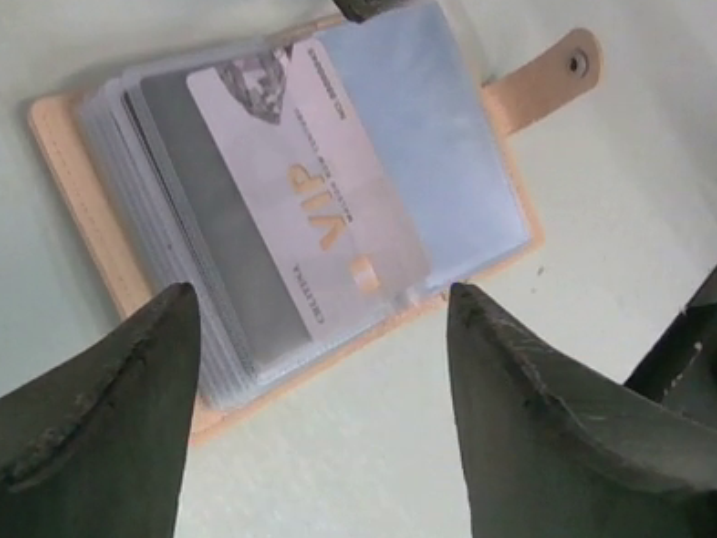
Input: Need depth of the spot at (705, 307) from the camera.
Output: 13.4 in
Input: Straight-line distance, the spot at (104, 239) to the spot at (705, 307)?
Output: 10.0 in
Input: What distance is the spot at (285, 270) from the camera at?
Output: 8.8 in
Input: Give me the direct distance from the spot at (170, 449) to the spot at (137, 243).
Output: 3.9 in
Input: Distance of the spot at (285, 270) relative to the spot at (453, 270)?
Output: 2.6 in
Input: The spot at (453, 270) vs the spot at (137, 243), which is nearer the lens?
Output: the spot at (137, 243)
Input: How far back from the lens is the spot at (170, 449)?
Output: 4.8 in
